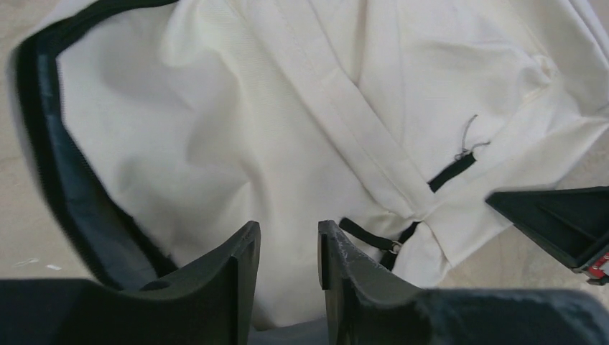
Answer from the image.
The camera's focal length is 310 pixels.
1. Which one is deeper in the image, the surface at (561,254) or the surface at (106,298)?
The surface at (561,254).
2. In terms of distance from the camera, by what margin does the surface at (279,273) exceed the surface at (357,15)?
4.3 centimetres.
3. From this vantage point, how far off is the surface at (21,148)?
23.7 centimetres.
